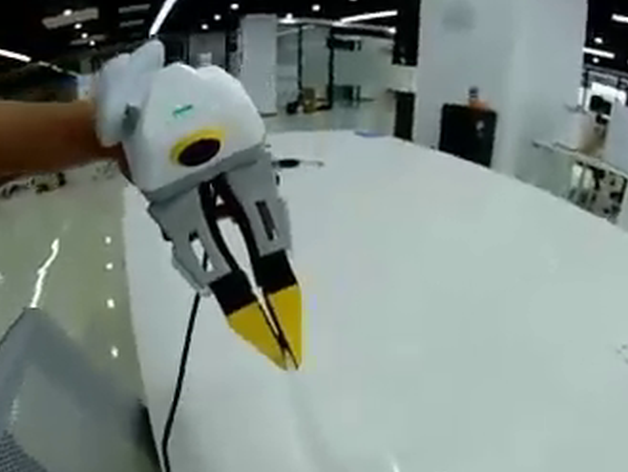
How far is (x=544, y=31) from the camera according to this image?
235.6cm

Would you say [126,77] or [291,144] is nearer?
[126,77]

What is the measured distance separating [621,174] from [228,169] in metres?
2.451

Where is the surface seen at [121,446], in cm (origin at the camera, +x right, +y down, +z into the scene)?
(-18.4, 18.6, 31.0)

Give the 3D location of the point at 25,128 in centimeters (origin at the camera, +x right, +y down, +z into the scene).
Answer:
(-21.3, -9.1, 24.2)

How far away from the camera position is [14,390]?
0.232m

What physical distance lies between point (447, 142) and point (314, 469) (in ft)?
9.287

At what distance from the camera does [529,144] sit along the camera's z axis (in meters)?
2.617

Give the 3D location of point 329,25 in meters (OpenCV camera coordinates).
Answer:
(0.201, -3.376, 5.857)

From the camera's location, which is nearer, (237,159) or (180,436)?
(237,159)

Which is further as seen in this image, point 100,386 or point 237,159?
point 100,386

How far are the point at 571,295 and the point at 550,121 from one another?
2.402 m

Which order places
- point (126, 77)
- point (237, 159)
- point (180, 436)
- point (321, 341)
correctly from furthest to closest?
1. point (321, 341)
2. point (180, 436)
3. point (237, 159)
4. point (126, 77)

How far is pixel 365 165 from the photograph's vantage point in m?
1.285

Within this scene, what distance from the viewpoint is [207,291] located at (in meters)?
0.233

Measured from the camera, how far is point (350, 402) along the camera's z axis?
0.380 meters

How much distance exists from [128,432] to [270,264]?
24.9 centimetres

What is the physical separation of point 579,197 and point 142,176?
4.092 meters

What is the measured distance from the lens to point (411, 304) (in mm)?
545

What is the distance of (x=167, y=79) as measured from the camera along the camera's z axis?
189mm

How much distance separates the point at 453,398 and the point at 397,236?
42.1 centimetres

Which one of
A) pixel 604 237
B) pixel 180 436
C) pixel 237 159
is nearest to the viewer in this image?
pixel 237 159

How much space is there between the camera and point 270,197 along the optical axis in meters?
0.245
